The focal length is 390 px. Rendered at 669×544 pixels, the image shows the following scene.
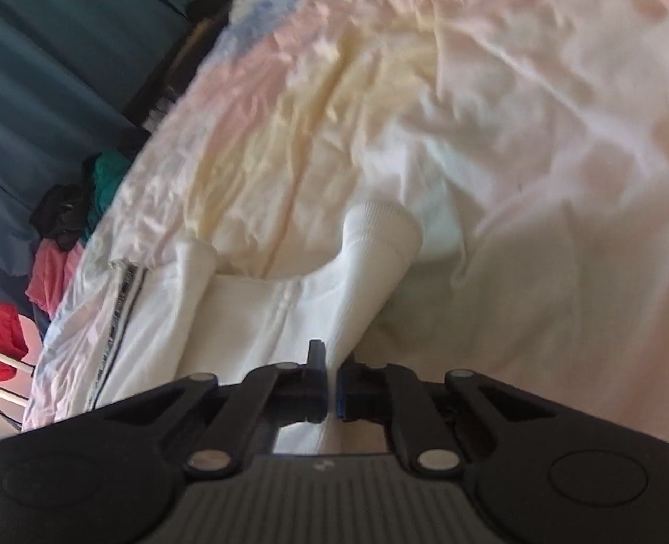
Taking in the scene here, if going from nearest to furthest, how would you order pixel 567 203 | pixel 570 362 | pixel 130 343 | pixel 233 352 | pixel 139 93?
1. pixel 570 362
2. pixel 567 203
3. pixel 233 352
4. pixel 130 343
5. pixel 139 93

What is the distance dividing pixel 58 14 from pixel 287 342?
183.2cm

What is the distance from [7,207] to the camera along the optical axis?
1.153m

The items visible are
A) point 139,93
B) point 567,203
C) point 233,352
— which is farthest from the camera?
point 139,93

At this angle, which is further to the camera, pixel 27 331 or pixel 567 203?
pixel 27 331

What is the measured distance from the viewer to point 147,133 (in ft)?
3.845

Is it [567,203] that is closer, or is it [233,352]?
[567,203]

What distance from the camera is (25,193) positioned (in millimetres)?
1201

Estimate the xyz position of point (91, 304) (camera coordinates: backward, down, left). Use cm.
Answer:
(-49.8, 5.2, 35.7)

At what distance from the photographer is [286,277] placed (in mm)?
274

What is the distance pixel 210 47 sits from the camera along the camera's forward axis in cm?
95.8

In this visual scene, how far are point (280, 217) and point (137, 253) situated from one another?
27.8cm

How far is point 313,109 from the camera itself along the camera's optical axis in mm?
359

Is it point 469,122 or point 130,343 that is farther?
point 130,343

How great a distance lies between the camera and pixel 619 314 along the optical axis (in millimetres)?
121

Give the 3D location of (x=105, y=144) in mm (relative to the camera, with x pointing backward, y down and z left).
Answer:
(-1379, -525, 960)

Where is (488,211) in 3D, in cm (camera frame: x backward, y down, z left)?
(-18.9, -3.0, -7.9)

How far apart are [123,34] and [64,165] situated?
64.8 cm

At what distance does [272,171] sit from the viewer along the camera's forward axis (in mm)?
360

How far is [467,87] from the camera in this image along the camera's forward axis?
23.5cm

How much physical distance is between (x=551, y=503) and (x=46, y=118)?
178.0 centimetres

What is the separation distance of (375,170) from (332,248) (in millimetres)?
63

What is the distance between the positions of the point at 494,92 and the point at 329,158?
0.480ft
